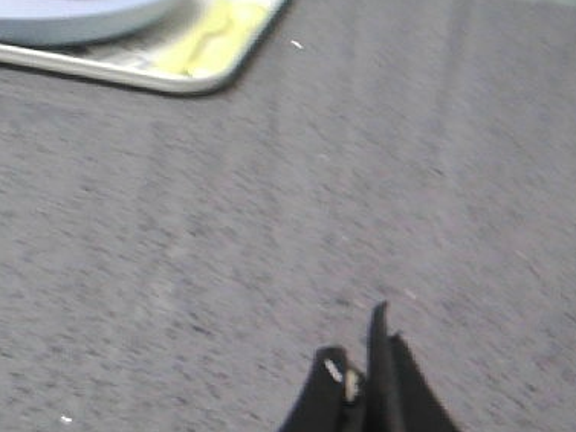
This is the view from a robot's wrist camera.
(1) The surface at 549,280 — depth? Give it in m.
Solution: approx. 0.353 m
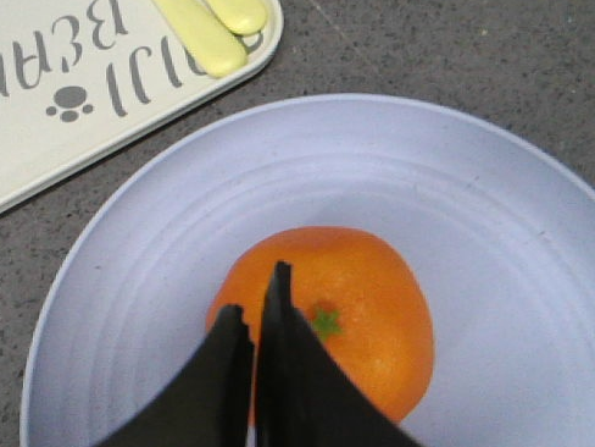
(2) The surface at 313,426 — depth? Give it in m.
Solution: approx. 0.076 m
